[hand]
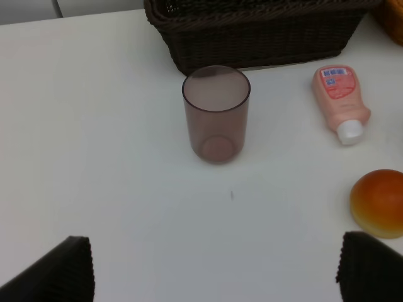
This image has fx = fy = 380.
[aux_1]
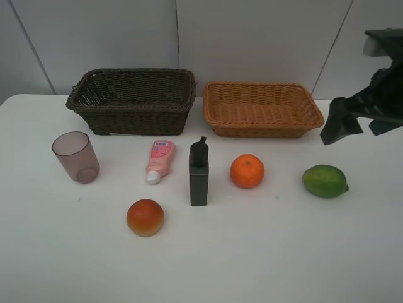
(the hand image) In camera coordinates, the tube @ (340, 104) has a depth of 44.2 centimetres.
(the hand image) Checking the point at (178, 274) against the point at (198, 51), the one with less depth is the point at (178, 274).
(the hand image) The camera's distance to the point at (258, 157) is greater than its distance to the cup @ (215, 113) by 8.4 centimetres.
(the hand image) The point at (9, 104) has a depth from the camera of 50.2 centimetres.
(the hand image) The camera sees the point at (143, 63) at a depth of 54.8 centimetres.
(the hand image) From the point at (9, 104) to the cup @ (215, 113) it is 30.3 centimetres.
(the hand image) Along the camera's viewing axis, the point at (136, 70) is 53.8 centimetres out.
